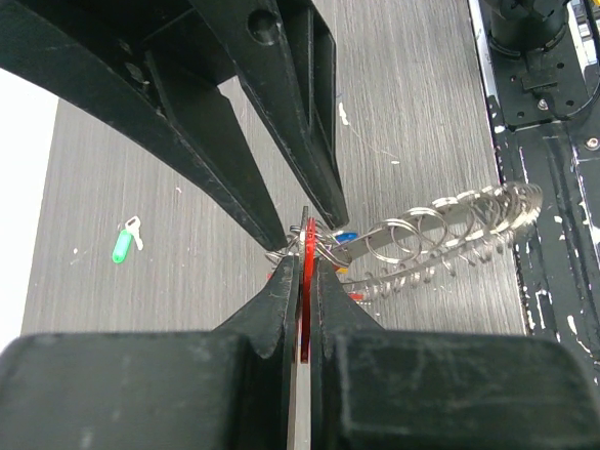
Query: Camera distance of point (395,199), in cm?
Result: 41.4 cm
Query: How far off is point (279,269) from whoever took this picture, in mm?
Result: 129 mm
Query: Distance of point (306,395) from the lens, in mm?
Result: 407 mm
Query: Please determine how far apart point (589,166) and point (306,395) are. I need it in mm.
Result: 338 mm
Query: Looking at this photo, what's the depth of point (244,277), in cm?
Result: 47.4 cm
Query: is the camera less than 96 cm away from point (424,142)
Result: yes
